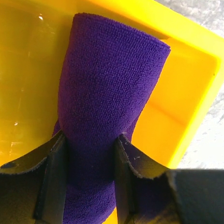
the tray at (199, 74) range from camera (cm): 13.6
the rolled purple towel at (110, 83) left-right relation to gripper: right
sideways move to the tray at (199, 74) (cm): right: 7.8
